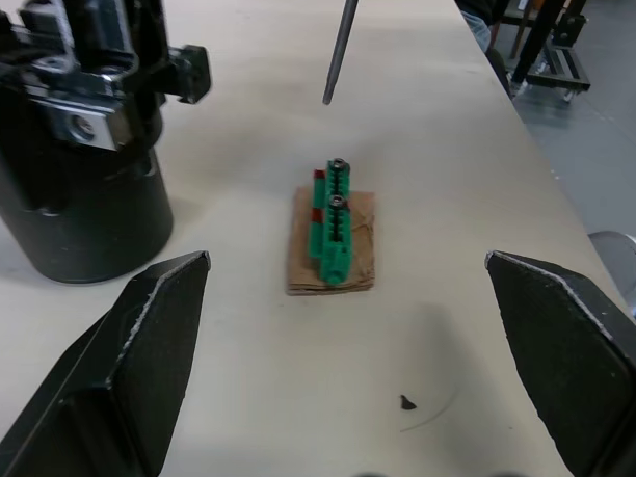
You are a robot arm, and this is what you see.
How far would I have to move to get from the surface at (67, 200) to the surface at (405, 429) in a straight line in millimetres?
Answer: 101
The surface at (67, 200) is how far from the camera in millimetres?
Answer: 103
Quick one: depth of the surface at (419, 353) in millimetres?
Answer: 114
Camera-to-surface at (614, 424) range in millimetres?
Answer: 61
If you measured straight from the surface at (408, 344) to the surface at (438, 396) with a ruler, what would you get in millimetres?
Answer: 16
